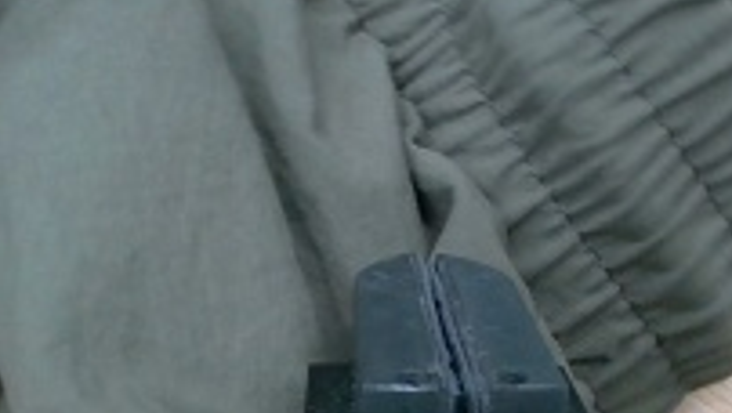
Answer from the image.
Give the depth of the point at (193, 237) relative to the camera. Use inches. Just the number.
4.0
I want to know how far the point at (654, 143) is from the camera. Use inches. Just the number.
4.8
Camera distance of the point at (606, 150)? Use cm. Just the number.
12.2
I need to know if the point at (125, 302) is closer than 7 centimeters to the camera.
No.
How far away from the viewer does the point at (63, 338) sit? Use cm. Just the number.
9.9
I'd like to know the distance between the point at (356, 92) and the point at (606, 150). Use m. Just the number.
0.039
